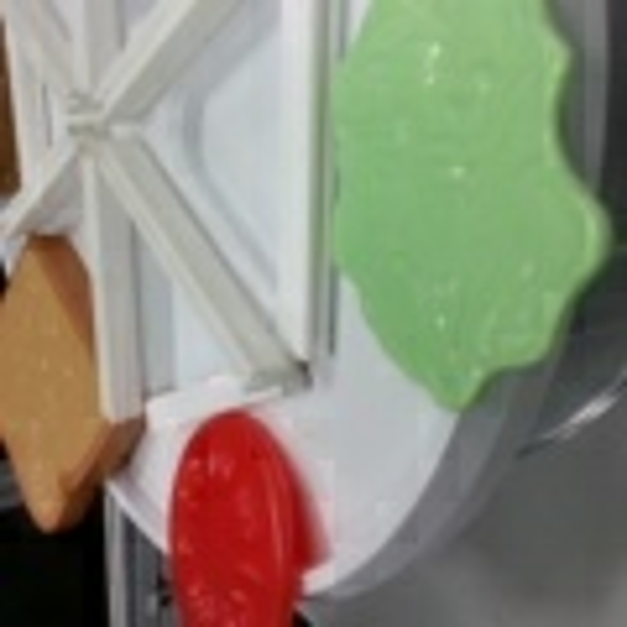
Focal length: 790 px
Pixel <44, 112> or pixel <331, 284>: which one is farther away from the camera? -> Pixel <44, 112>
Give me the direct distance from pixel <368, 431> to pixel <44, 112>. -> Roughly 172 millimeters
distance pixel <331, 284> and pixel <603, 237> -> Roughly 81 millimeters
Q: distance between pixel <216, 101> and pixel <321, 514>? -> Roughly 106 millimeters
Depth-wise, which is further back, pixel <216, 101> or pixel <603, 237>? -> Pixel <216, 101>
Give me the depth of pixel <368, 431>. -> Roughly 176 millimeters
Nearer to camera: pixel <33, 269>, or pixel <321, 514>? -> Pixel <321, 514>
